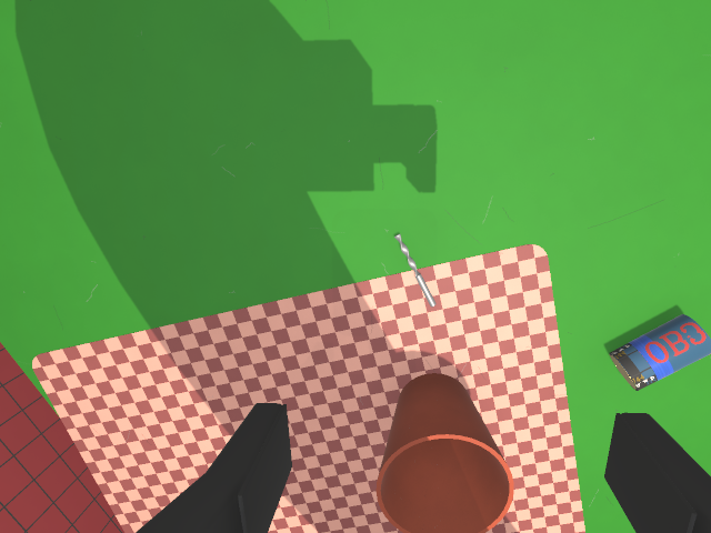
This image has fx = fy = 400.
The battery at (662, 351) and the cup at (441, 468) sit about 19 cm from each other.
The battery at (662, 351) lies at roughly 28 cm from the camera.
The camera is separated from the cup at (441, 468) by 32 cm.
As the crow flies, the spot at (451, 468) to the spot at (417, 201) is 21 cm.
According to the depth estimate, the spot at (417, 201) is 29 cm from the camera.
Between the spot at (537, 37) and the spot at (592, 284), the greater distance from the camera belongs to the spot at (592, 284).
